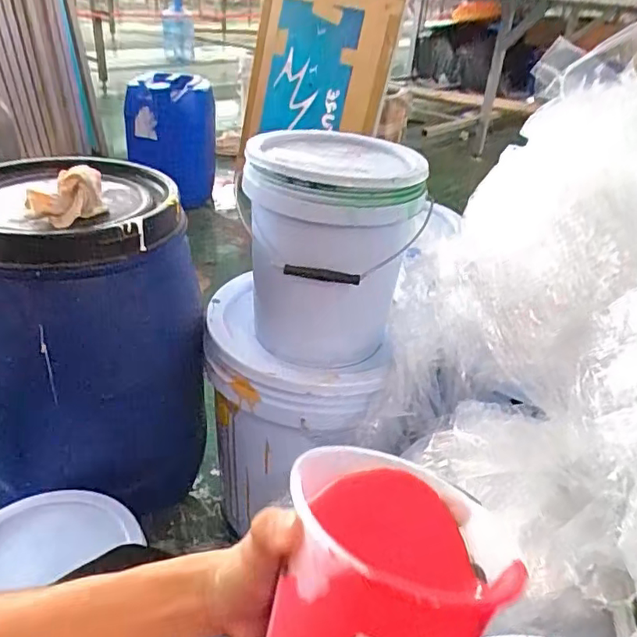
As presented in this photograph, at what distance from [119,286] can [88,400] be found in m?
0.190

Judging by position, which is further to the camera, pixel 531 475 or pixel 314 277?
pixel 314 277

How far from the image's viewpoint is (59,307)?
24.40 inches

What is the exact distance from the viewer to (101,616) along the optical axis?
1.030 feet

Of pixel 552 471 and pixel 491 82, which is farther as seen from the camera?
pixel 491 82

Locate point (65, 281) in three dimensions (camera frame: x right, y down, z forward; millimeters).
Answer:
(-267, -39, 596)

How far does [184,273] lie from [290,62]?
1.054 m

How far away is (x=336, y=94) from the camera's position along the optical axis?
163.6 centimetres

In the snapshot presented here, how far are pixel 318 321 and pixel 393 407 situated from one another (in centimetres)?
13.2

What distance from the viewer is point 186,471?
850 millimetres

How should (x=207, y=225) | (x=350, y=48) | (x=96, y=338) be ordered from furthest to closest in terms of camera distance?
(x=207, y=225) → (x=350, y=48) → (x=96, y=338)

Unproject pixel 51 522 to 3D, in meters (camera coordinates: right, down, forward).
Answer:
(-0.321, 0.246, 0.679)

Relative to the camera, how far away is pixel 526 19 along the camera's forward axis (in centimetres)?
193.4

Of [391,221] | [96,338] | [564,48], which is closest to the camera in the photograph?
[564,48]

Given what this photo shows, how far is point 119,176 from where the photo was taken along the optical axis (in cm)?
75.5

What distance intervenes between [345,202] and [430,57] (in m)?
2.342

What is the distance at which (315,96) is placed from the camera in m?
1.658

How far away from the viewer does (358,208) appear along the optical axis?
568mm

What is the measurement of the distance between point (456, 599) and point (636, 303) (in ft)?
1.185

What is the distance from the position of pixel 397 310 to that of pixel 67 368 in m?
0.402

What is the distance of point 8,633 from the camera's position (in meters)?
0.307

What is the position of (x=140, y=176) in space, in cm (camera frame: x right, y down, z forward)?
(-24.1, -19.1, 76.5)

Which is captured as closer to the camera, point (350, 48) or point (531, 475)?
point (531, 475)
